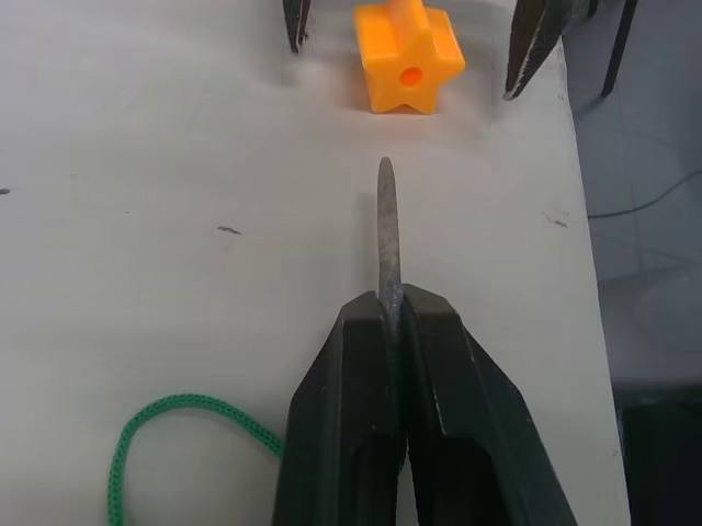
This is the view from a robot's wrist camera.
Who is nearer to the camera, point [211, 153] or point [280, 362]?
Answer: point [280, 362]
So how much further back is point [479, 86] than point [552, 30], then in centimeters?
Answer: 3.0 cm
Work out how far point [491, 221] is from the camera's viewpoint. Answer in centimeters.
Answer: 12.9 cm
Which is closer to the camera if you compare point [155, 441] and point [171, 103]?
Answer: point [155, 441]
